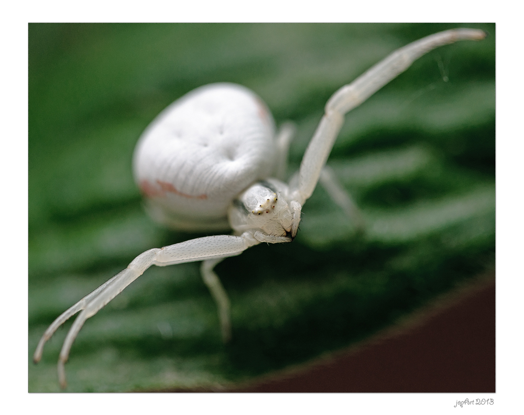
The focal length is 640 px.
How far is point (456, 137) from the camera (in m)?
0.030
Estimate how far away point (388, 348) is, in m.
0.029
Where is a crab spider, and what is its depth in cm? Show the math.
Pixel: (235, 179)
Edge pixels: (33, 356), (470, 29)
Size in pixels = √((470 - 33)² + (356 - 29)²) = 546 px
Real size ≈ 2.3 cm
Depth = focal length × real size / size in pixels = 640 × 2.3 / 546 = 2.7 cm
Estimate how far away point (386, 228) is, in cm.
2.9
